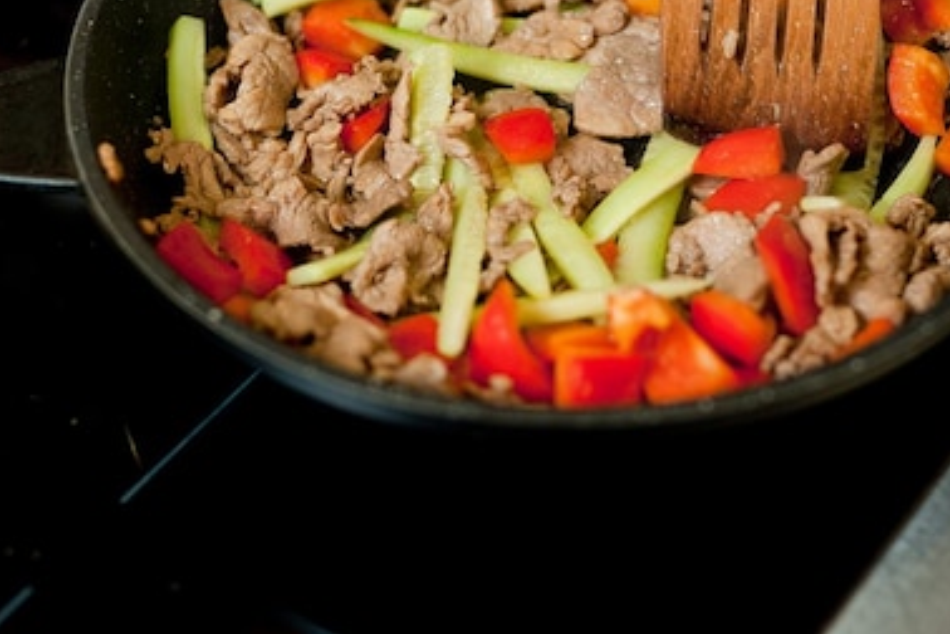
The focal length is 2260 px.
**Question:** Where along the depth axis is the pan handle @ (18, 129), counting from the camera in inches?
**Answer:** The distance from the camera to the pan handle @ (18, 129) is 23.1 inches.

